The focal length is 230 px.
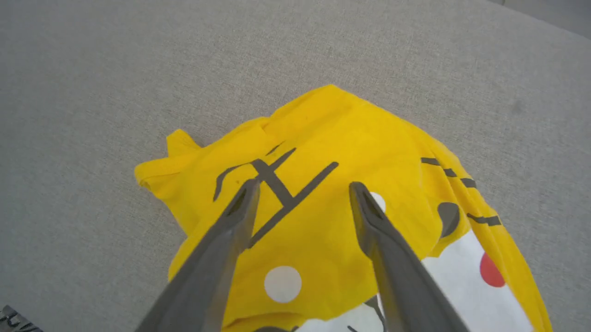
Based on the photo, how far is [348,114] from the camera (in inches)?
5.03

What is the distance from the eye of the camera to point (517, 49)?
204mm

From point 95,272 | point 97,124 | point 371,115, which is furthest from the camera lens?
point 97,124

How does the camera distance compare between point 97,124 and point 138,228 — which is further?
point 97,124

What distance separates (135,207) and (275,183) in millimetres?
131

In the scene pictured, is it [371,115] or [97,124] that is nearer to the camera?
[371,115]

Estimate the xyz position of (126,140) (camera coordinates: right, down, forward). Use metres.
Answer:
(-0.141, -0.021, 0.187)

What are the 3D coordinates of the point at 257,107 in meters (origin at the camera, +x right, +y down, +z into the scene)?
(-0.032, -0.048, 0.189)

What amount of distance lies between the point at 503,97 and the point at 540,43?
90 mm

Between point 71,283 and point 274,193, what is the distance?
0.605 feet

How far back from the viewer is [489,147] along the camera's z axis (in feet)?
0.575

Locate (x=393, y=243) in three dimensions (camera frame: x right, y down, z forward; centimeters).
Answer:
(3.2, 2.5, 7.3)

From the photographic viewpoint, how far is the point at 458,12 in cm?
21.8

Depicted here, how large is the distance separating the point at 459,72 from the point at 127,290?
319 millimetres

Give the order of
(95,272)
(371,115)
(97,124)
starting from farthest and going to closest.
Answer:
(97,124) → (95,272) → (371,115)

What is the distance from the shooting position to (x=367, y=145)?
121mm

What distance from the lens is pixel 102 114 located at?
19.5cm

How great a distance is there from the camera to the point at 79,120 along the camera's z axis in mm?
195

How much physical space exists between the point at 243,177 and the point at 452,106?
0.178 metres

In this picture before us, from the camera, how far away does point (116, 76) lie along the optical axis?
203mm

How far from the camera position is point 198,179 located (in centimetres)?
12.8

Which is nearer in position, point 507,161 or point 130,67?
point 507,161

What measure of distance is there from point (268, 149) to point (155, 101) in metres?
0.133
